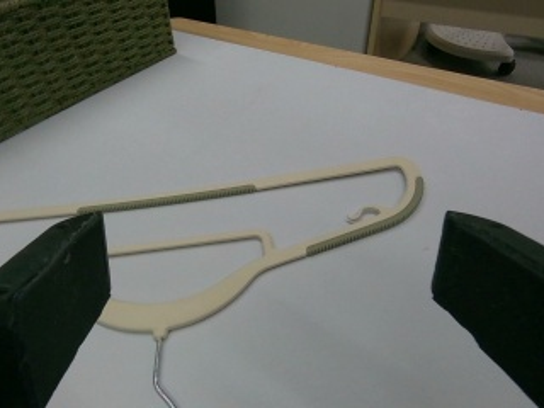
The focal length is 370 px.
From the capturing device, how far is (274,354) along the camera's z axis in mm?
208

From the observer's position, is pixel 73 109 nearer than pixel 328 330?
No

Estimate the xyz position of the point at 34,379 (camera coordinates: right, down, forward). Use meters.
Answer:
(-0.041, 0.030, 0.060)

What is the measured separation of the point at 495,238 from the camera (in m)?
0.09

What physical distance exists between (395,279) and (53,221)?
261 mm

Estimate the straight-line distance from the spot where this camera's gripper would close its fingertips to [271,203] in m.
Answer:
0.18

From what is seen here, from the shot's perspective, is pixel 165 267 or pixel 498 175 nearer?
pixel 165 267

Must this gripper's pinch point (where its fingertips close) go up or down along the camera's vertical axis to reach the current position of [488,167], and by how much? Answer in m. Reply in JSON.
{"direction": "up", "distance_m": 0.036}

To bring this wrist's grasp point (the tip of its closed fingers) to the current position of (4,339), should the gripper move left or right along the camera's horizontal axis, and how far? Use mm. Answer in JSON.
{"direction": "left", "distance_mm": 41}

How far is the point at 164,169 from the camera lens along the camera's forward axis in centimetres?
33.1

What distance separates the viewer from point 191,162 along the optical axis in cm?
33.6

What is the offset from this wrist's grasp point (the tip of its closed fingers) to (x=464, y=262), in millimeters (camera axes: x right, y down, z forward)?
(47, 8, -21)

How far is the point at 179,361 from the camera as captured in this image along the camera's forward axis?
0.673 ft

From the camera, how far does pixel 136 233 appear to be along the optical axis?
275 mm

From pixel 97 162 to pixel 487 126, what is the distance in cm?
36.7

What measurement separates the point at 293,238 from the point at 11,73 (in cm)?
33.6

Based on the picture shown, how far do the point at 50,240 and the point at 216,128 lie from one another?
0.32 metres

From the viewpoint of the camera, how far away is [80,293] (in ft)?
0.25

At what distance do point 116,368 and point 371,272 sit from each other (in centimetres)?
16.6

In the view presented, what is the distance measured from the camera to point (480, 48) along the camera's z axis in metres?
1.64

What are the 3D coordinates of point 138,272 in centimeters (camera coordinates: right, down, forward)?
(-9.3, 4.8, 24.9)

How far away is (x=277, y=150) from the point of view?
34.5 centimetres

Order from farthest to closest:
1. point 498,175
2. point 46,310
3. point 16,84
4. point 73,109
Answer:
point 73,109, point 16,84, point 498,175, point 46,310

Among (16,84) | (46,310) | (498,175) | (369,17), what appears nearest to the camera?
(46,310)

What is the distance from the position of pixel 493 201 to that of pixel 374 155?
9.6cm

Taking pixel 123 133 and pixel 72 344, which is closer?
pixel 72 344

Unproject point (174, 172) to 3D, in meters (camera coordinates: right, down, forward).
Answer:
(-0.088, -0.028, 0.326)
